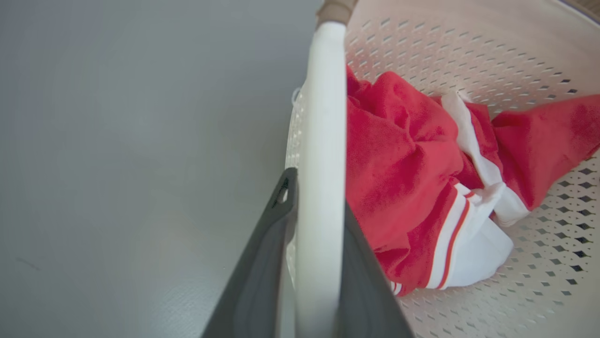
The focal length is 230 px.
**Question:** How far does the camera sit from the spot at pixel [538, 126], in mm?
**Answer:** Around 191 mm

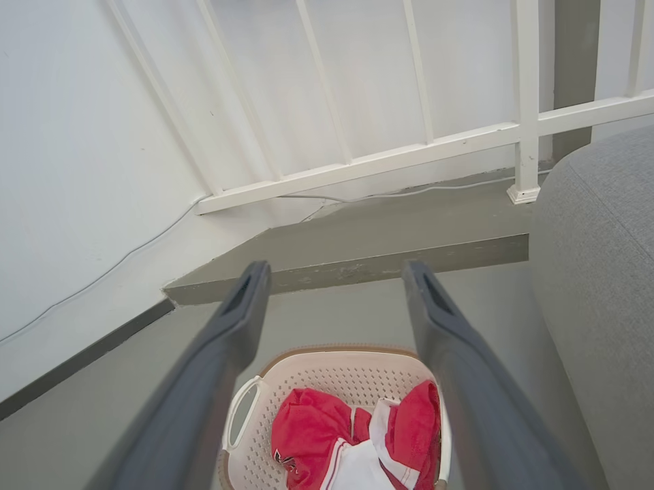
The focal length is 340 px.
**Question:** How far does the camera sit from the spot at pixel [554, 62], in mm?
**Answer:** Around 829 mm

